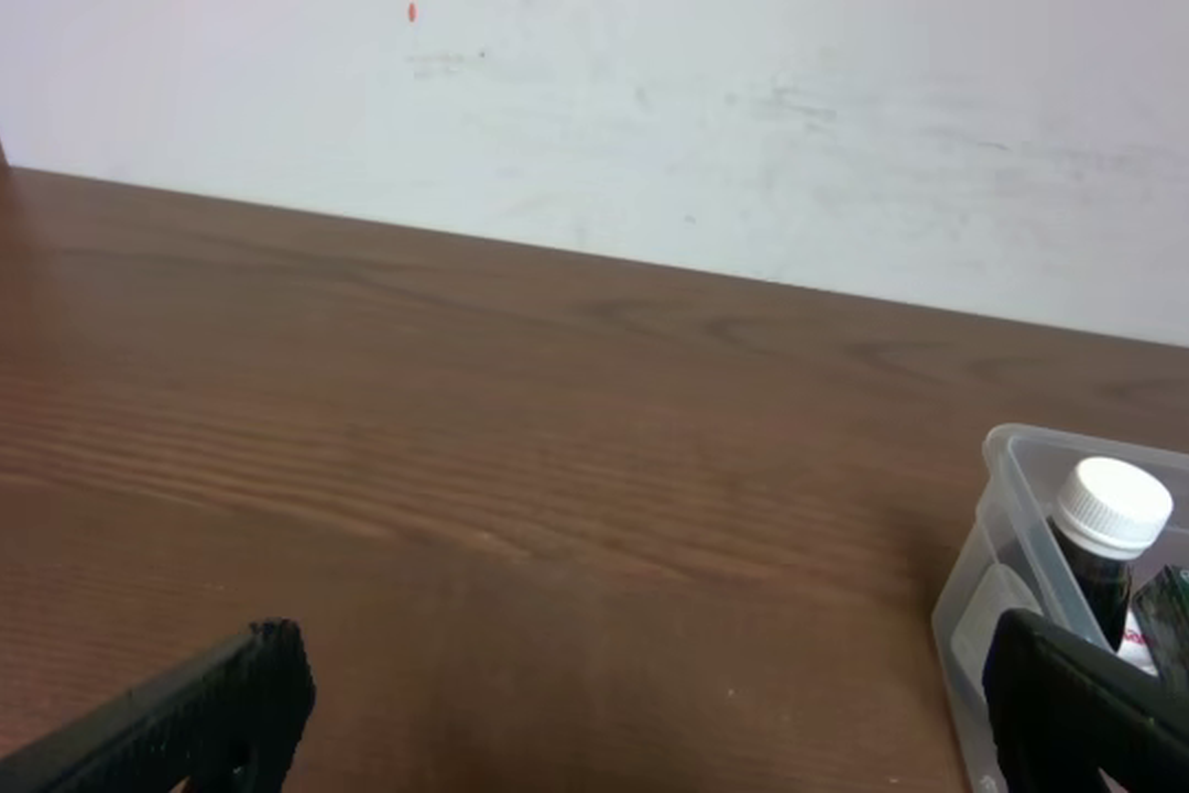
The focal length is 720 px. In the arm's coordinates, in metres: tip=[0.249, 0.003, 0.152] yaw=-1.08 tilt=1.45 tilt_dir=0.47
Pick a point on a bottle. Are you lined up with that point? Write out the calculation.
Bottle: at (1113, 509)
Spot straight below the gripper: below the image
Error right in the image ≈ 0.164 m
Error up in the image ≈ 0.110 m
Image right, in the arm's axes = (cos(yaw), sin(yaw)) = (cos(-1.08), sin(-1.08)) = (0.471, -0.882)
Image up, in the arm's axes = (-sin(yaw), cos(yaw)) = (0.882, 0.471)
Move = error right × image right + error up × image up = 0.164 × (0.471, -0.882) + 0.110 × (0.882, 0.471) = (0.174, -0.093) m
New position = tip + move = (0.249, 0.003) + (0.174, -0.093) = (0.423, -0.090) m
Distance to move = √(0.174² + (-0.093)²) = 0.197 m
Lined up (within 0.02 m)? 0.197 ≥ 0.02, so no
